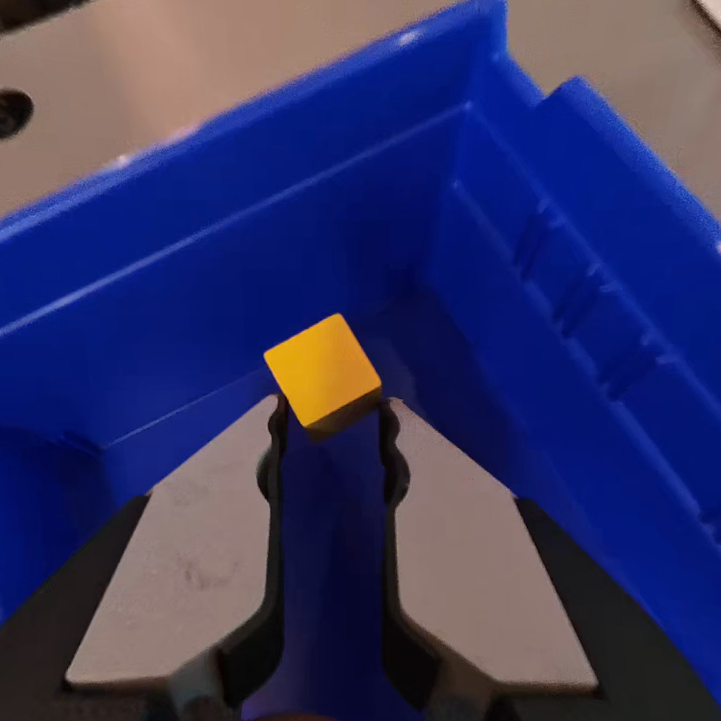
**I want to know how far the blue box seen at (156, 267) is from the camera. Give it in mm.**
151 mm

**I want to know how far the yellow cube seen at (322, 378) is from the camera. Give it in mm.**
134 mm

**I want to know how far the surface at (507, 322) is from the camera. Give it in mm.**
184 mm

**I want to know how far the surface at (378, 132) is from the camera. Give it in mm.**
156 mm

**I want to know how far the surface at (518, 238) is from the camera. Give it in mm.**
164 mm

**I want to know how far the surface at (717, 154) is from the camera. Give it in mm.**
252 mm

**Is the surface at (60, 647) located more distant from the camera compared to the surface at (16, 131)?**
No

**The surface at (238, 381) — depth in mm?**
214 mm

